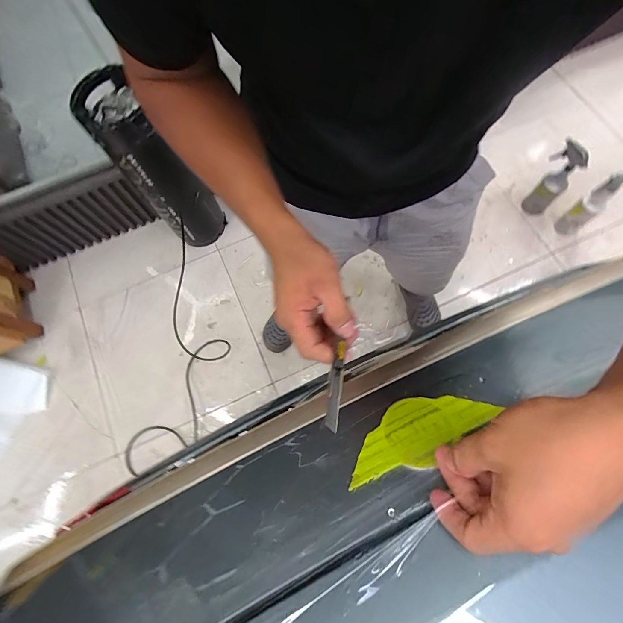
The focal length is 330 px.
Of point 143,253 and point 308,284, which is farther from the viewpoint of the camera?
point 143,253

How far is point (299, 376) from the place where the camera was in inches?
48.19

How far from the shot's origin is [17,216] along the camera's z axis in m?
1.244

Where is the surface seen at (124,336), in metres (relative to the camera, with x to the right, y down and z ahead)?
(-0.742, 0.097, 1.310)

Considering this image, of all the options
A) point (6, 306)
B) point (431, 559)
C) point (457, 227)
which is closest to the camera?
point (431, 559)

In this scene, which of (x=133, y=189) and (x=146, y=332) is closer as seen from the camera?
(x=133, y=189)

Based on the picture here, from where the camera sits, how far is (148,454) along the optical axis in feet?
3.841

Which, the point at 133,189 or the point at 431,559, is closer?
the point at 431,559

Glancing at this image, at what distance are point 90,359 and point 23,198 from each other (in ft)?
2.179

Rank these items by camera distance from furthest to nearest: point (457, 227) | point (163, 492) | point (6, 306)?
1. point (6, 306)
2. point (457, 227)
3. point (163, 492)

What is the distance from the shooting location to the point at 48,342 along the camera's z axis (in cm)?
131.6

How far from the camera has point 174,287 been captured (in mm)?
1409

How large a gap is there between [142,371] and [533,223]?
5.553 ft

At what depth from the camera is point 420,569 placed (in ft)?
0.820

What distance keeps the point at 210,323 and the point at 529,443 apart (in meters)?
1.220

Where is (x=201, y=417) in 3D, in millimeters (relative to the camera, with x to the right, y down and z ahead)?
(-392, 378, 1179)

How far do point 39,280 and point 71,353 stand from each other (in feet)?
1.226

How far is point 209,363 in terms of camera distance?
1245 mm

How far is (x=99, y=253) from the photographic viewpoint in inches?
55.17

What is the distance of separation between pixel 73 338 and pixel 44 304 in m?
0.203

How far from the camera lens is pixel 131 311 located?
1341mm

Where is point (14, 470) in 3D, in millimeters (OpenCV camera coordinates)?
(-1066, 570, 1189)

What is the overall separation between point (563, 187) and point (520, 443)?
1.509 m
